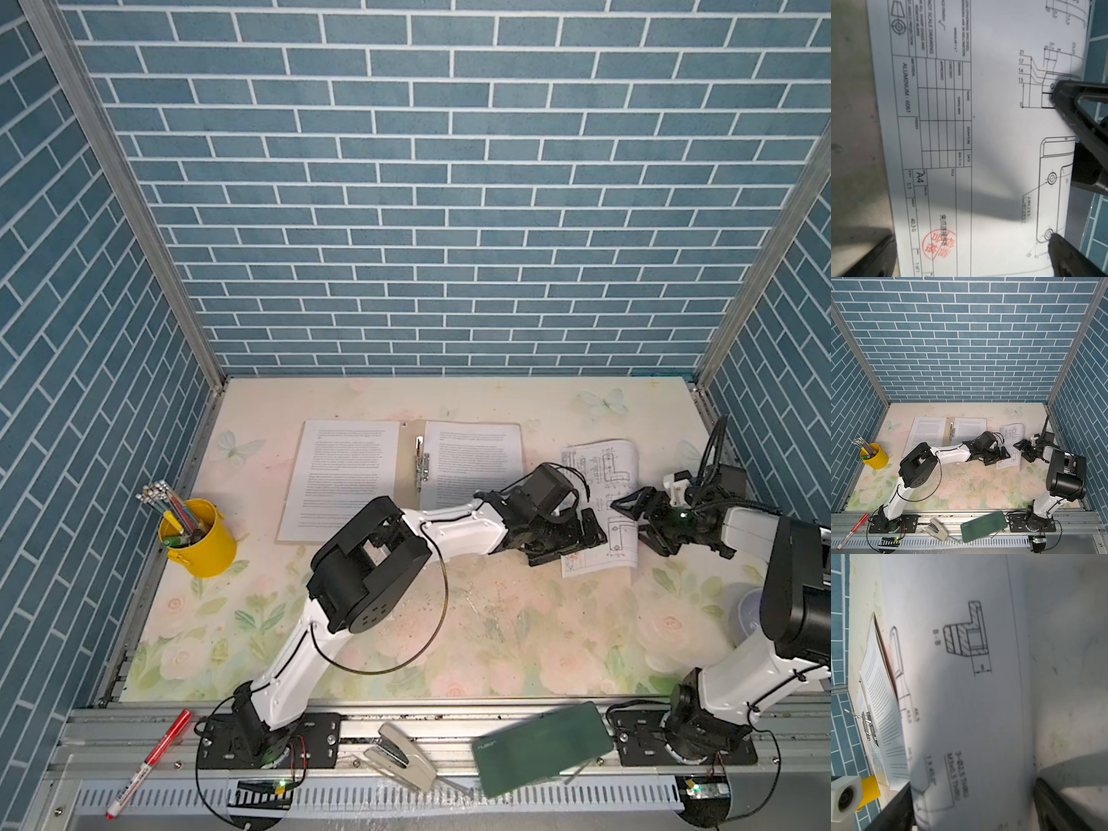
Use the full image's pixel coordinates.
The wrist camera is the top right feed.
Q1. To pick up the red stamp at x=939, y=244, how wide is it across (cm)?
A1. 2.1 centimeters

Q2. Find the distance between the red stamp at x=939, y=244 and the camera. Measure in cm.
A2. 10.1 centimeters

